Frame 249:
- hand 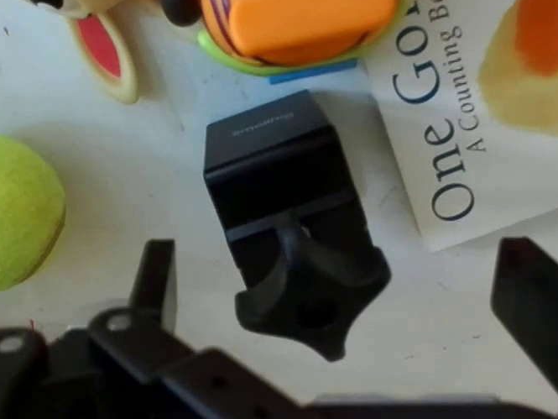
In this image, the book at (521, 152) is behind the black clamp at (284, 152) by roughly 0.066 meters.
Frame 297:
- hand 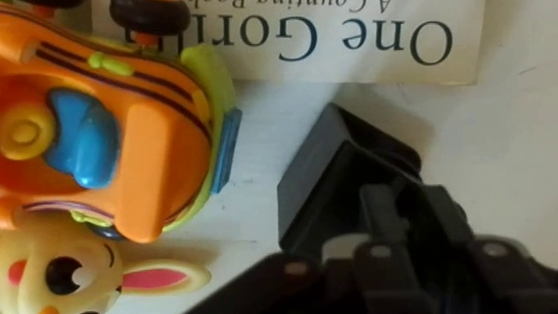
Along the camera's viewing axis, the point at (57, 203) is 0.214 meters out.
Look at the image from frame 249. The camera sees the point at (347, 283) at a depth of 0.185 meters.
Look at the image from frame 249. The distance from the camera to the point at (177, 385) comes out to 0.090 meters.
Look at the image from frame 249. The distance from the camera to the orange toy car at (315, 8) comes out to 0.174 meters.
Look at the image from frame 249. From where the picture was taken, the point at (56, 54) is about 0.240 meters away.
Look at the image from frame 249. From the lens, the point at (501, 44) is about 0.246 meters away.
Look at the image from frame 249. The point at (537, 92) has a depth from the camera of 0.255 meters.
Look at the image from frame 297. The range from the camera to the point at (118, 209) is 0.199 meters.
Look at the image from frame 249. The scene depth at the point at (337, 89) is 0.257 meters.
